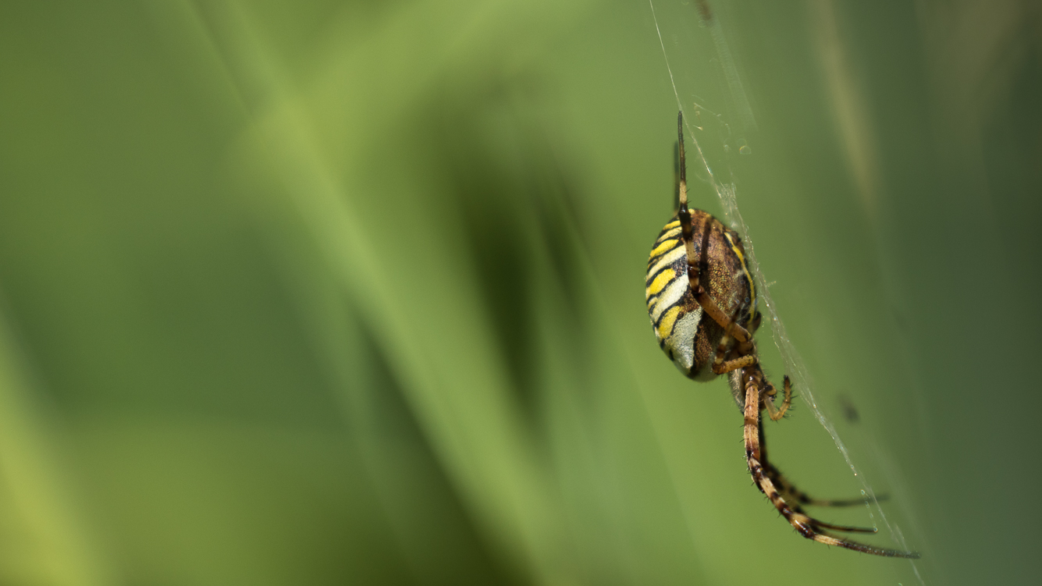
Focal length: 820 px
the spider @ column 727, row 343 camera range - 0.067 metres
